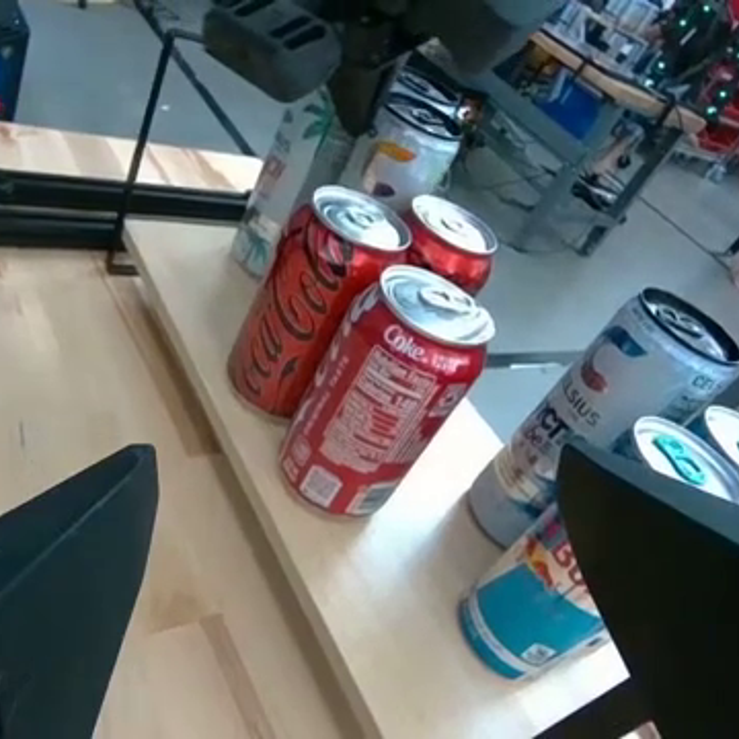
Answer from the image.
If this image were mirrored left-to-right, would the white can at 664,360 then be to the right or left of the blue can at 530,618?
Answer: Left.
To get the blue can at 530,618 more centred, should the arm rotate the camera a bit left?
Answer: No.
Relative to the white can at 664,360, is a leftward gripper move in the camera view a move toward or away from it?
Answer: Away from.
